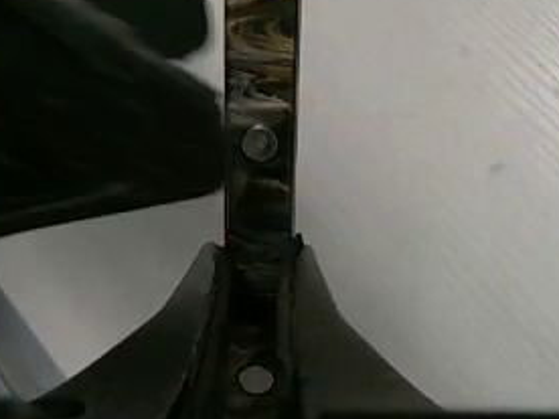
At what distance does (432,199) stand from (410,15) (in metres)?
0.075

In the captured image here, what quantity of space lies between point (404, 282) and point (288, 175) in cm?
18.8

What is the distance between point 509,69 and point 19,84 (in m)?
0.243

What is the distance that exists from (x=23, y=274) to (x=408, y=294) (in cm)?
18.0

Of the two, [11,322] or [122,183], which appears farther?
[11,322]

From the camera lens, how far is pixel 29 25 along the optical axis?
0.317 ft

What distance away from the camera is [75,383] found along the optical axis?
0.284 feet

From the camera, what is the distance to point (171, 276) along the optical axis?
13.74 inches

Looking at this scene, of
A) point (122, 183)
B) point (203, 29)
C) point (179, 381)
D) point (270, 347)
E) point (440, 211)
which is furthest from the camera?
point (440, 211)

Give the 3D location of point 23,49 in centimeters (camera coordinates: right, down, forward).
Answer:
(-3.2, -2.0, 9.8)

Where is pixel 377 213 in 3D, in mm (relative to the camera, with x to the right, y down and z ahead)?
(40, 1, 320)

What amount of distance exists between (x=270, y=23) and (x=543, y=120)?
201 millimetres

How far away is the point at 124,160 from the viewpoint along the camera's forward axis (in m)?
0.105

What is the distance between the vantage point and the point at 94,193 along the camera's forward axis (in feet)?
0.348

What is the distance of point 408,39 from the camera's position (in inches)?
12.54

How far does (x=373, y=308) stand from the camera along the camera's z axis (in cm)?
31.9

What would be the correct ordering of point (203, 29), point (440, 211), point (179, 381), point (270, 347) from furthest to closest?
point (440, 211) > point (203, 29) > point (270, 347) > point (179, 381)

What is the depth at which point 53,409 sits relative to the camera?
7.4 centimetres

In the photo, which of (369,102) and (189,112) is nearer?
(189,112)

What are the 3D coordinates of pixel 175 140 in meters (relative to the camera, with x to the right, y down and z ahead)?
(-0.014, -0.009, 0.106)

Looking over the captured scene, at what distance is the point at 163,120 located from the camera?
4.12 inches

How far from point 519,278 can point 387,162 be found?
2.68 inches

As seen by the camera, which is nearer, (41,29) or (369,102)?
(41,29)
